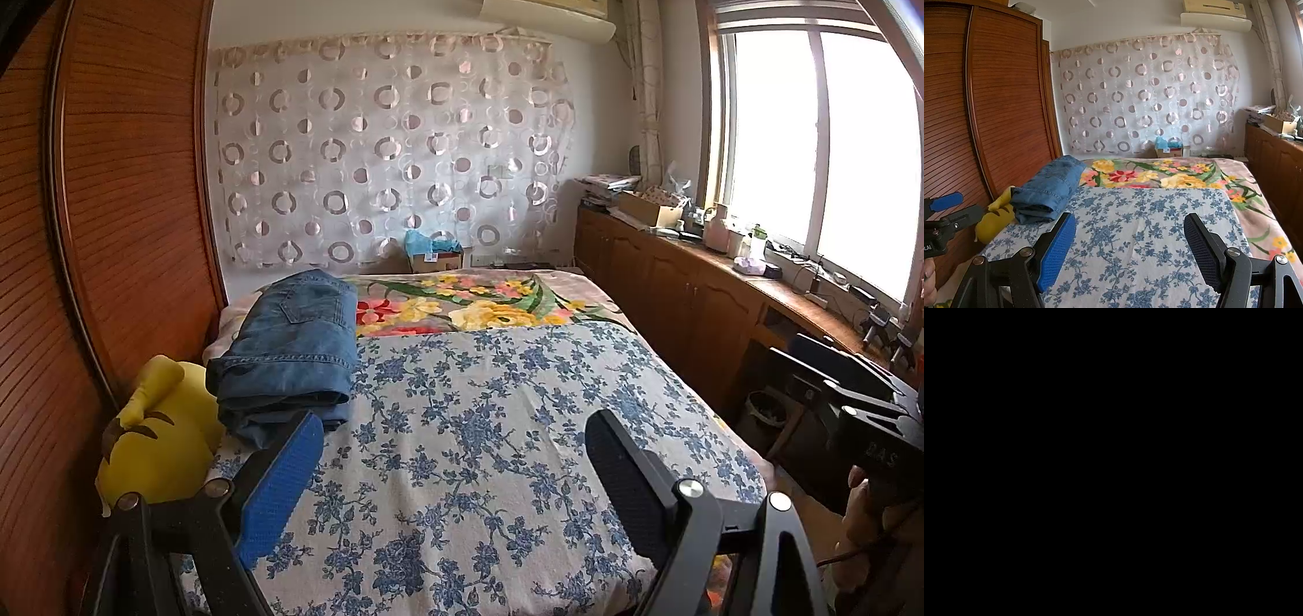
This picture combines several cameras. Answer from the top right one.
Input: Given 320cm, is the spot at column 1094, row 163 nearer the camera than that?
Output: Yes
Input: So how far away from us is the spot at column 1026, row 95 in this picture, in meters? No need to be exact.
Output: About 1.13m
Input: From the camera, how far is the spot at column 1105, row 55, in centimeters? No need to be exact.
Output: About 198cm
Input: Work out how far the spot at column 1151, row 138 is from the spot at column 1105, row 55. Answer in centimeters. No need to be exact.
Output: About 117cm
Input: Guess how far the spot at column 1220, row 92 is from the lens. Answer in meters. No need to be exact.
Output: About 1.77m
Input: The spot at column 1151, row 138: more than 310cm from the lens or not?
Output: No
